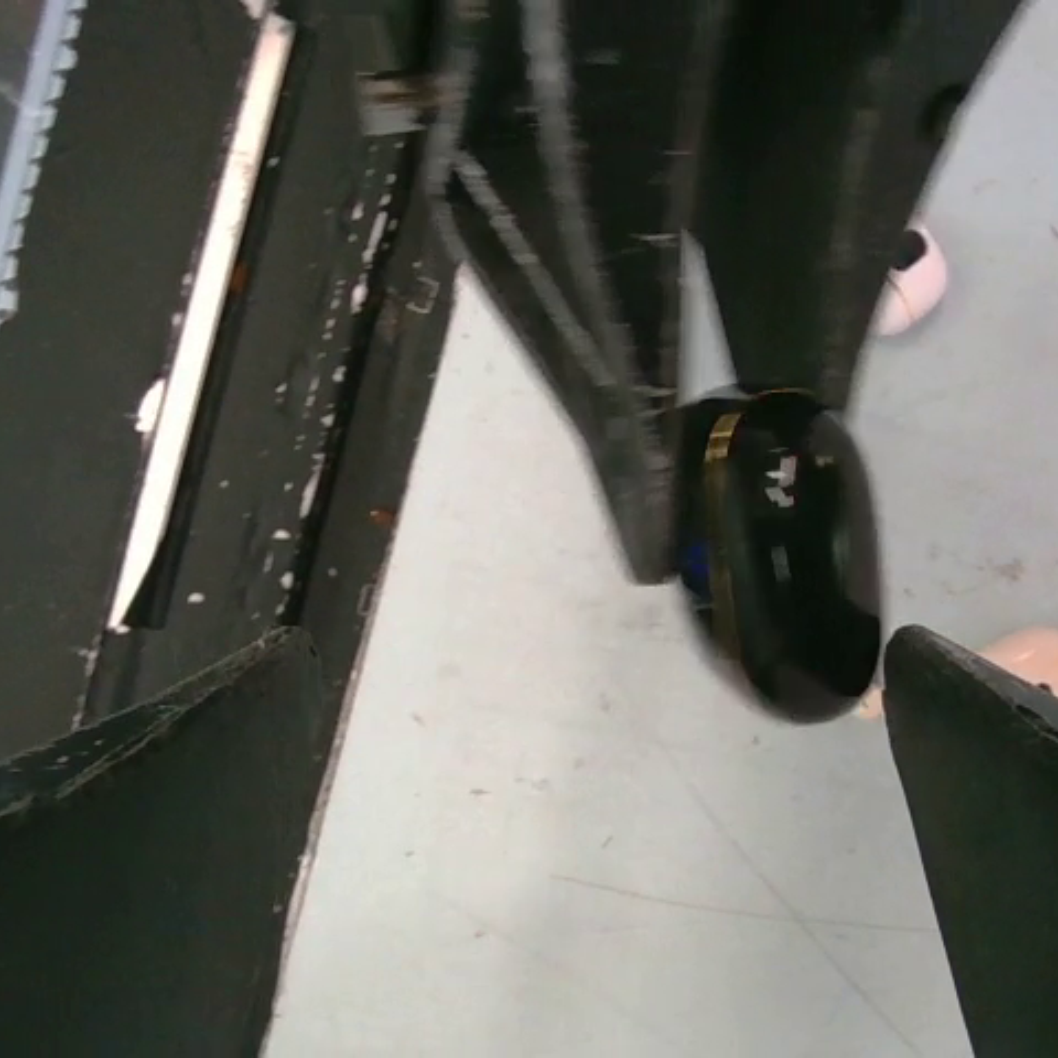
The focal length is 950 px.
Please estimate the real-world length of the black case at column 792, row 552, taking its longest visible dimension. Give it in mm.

~51 mm

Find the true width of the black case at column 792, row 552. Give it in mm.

~31 mm

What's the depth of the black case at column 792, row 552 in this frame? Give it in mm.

~139 mm

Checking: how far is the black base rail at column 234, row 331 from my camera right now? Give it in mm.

~351 mm

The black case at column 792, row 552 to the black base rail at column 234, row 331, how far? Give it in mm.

~279 mm

